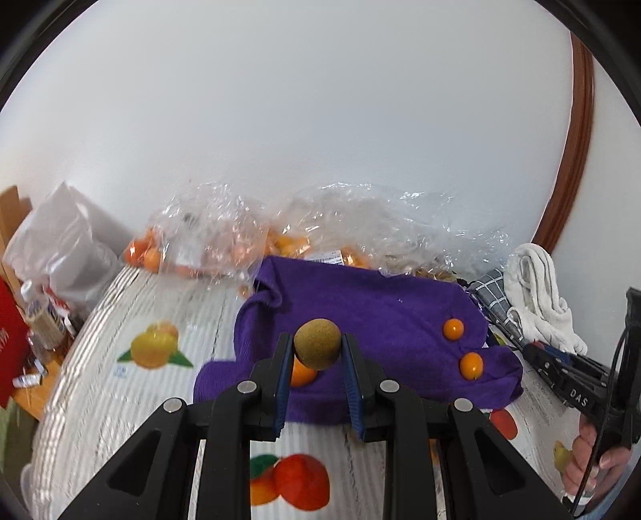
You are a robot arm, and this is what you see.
[request] nearer the camera? the spot at pixel x=424, y=135 or the spot at pixel x=195, y=89
Answer in a sentence.
[reply] The spot at pixel x=195, y=89 is in front.
[request] nearer the camera? the spot at pixel x=462, y=183 or the spot at pixel x=294, y=114
Answer in a sentence.
[reply] The spot at pixel x=294, y=114 is in front.
[request] nearer the camera? the spot at pixel x=416, y=380 or the spot at pixel x=357, y=215
Answer in a sentence.
[reply] The spot at pixel x=416, y=380 is in front.
[request] Is the spot at pixel x=269, y=77 out past 50 cm from the camera? Return a boolean.
[reply] false
